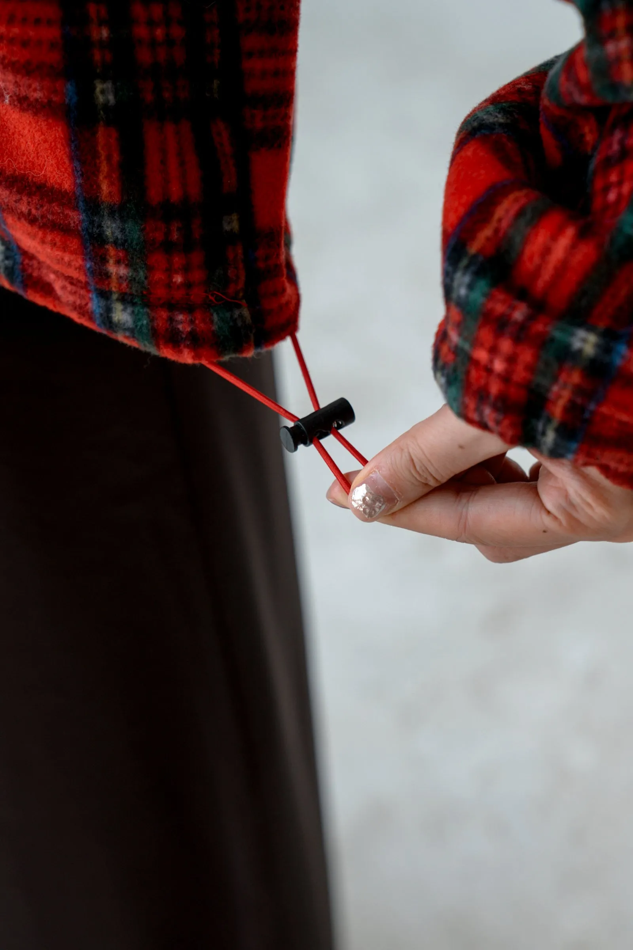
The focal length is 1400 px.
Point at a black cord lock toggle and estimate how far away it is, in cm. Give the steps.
Position in the image: (317, 425)
Endpoints: (282, 443), (351, 407)
Size in pixels = sqrt((351 - 282)^2 + (443 - 407)^2) = 78 px
True size: about 2.5 cm
Distance = focal length * true size / size in pixels = 1400 * 2.5 / 78 = 44.9 cm
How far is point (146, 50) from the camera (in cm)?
37.9
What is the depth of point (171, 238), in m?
0.396
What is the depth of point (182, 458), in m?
0.470
